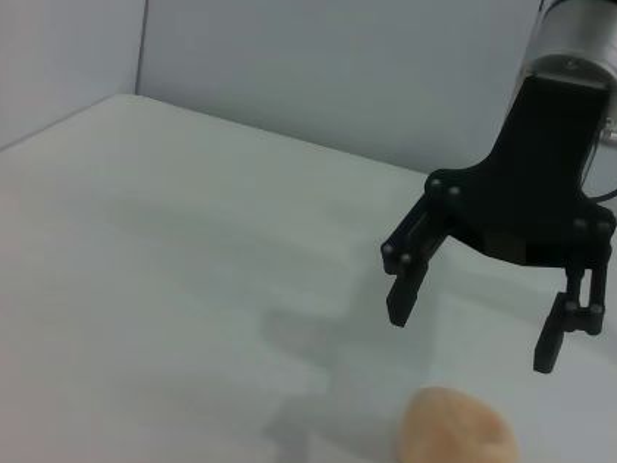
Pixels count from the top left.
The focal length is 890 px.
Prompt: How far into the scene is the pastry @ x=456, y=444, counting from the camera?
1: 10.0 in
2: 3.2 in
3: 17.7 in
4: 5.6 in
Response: 3

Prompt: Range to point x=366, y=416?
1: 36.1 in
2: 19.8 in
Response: 2

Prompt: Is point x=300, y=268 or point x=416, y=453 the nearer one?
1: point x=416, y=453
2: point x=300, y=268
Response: 1

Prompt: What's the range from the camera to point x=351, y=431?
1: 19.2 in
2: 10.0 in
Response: 1

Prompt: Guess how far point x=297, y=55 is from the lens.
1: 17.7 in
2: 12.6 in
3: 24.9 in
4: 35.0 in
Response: 4

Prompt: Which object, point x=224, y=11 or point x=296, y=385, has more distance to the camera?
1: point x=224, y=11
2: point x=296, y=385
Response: 1

